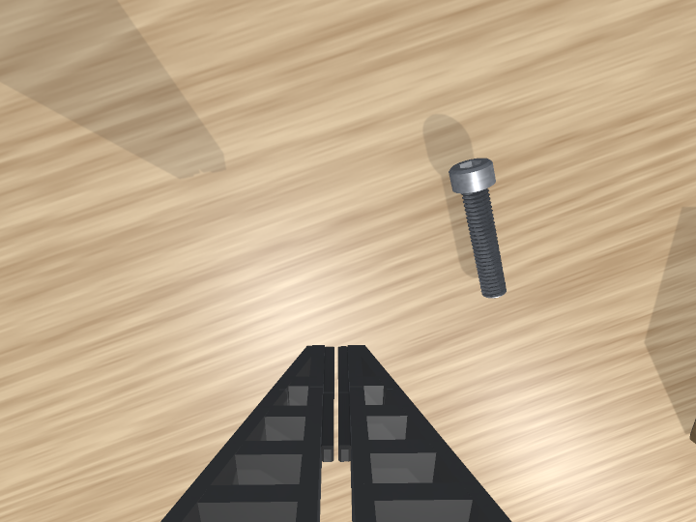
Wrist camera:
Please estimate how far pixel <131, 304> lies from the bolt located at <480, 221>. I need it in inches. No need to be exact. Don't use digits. four inches
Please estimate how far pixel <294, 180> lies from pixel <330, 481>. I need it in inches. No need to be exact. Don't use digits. four inches
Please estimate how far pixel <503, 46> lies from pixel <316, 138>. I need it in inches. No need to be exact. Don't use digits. two inches
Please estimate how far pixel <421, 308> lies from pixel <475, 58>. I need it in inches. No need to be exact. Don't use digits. three inches
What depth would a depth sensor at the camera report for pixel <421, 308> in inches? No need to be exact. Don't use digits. six inches
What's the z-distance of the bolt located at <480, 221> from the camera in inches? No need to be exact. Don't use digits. five inches
